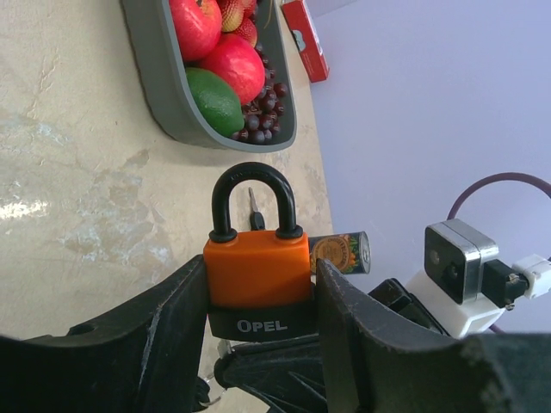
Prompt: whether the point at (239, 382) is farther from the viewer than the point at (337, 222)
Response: no

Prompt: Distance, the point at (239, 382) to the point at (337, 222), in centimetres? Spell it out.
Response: sixty-seven centimetres

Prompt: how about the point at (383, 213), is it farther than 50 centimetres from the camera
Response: yes

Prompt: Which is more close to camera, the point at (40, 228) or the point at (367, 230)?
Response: the point at (40, 228)

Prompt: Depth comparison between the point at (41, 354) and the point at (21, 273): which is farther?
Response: the point at (21, 273)

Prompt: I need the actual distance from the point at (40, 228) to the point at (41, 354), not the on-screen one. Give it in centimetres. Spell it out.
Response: twenty-two centimetres

